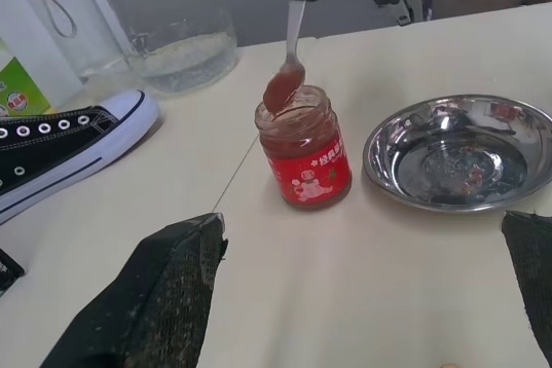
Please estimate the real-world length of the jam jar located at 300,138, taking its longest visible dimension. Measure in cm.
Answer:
8.2 centimetres
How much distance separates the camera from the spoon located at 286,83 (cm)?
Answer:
27.3 centimetres
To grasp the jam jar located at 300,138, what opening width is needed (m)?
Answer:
0.056 metres
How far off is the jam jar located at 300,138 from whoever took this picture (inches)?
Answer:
10.9 inches
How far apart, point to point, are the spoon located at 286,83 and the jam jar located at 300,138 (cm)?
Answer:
3.8 centimetres
